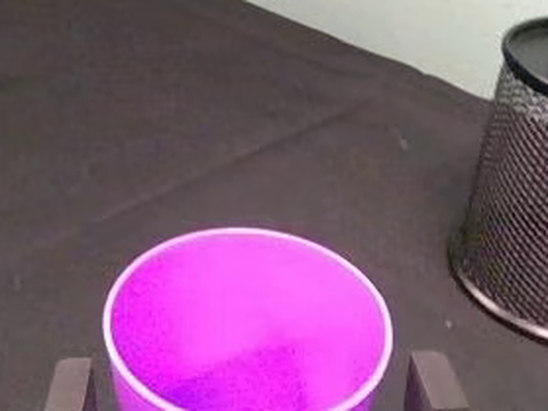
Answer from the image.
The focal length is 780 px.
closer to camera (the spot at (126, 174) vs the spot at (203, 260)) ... The spot at (203, 260)
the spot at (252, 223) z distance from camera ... 0.347 m
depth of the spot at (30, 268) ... 0.304 m
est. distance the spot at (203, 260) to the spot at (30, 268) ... 0.132 m
